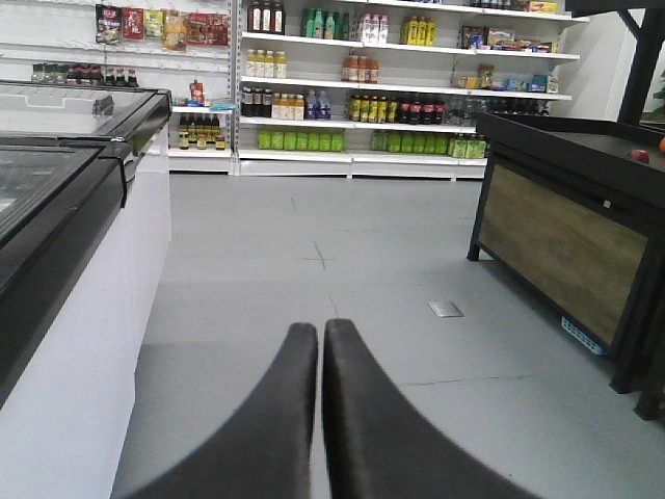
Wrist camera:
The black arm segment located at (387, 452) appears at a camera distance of 0.07 m.
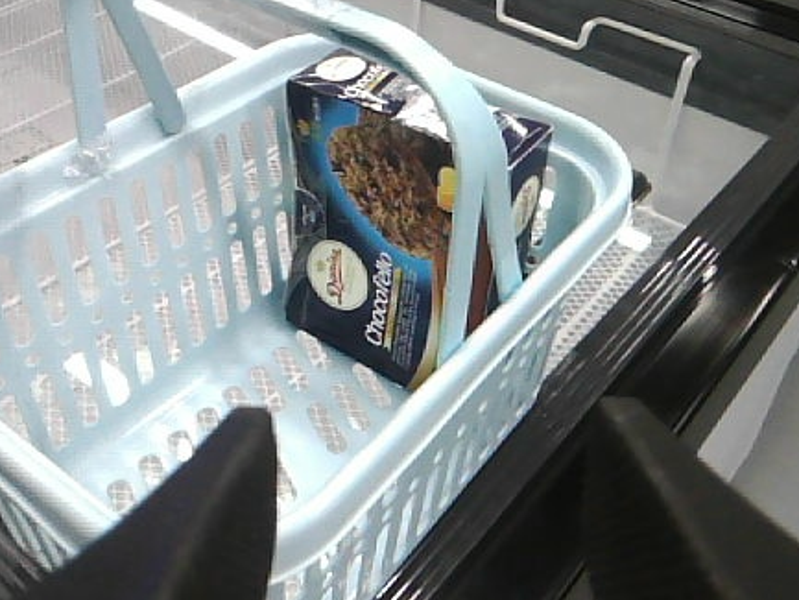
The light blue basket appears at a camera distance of 0.41 m.
